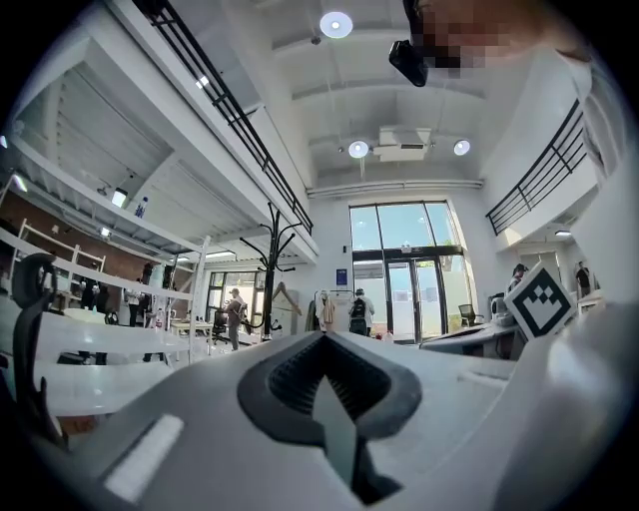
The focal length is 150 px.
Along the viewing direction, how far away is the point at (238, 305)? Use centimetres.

Depth: 320.0 centimetres.

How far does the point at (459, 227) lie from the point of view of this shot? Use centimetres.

Around 355.2 centimetres.

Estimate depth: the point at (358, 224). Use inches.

Close to 174.4 inches.

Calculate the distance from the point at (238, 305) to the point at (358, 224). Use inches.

156.1 inches or so.

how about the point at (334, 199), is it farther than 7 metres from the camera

No.

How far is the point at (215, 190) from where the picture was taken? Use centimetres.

170.5 centimetres or so.

